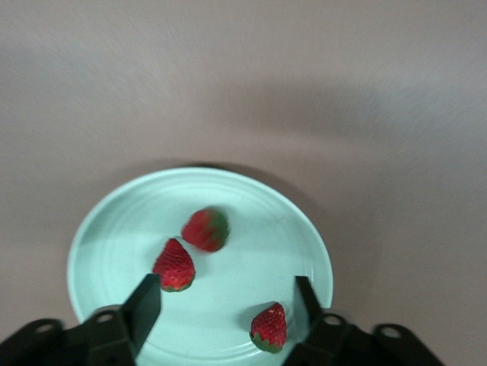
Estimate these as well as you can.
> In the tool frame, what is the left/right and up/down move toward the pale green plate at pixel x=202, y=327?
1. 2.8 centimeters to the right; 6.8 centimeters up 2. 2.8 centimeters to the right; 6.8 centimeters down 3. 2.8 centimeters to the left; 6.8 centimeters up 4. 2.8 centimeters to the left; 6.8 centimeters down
4
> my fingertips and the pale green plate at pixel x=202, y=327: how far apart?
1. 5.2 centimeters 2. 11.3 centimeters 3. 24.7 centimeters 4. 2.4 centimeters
2
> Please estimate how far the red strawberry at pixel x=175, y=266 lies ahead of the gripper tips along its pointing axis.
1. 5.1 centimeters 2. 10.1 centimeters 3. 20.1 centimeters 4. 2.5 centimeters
1
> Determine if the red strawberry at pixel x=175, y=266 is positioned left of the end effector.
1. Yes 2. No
1
